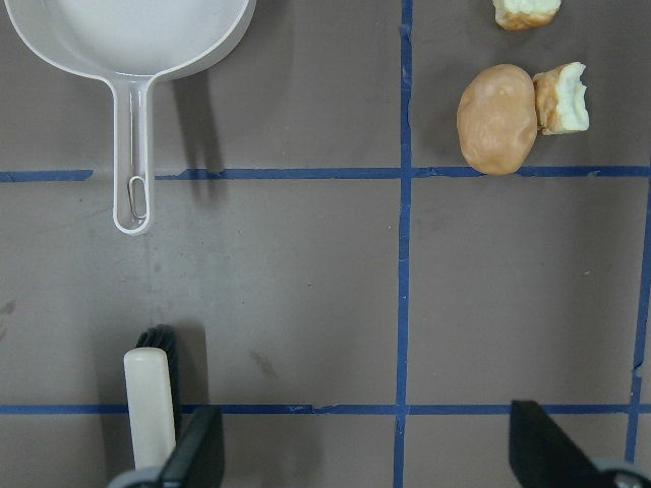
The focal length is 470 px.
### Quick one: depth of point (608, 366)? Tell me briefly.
Point (608, 366) sits 0.468 metres from the camera.

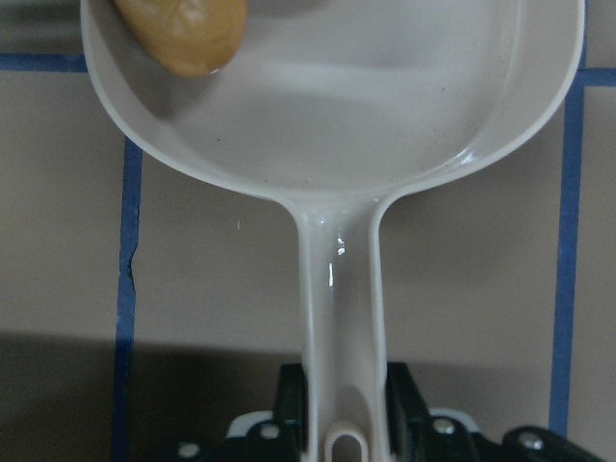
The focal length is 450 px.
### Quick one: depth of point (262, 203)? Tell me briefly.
Point (262, 203) sits 0.243 metres from the camera.

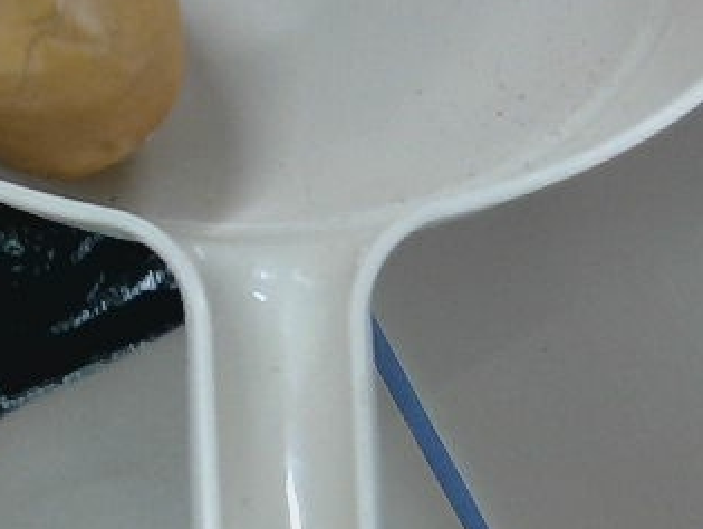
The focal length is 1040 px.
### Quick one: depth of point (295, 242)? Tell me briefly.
Point (295, 242) sits 0.163 metres from the camera.

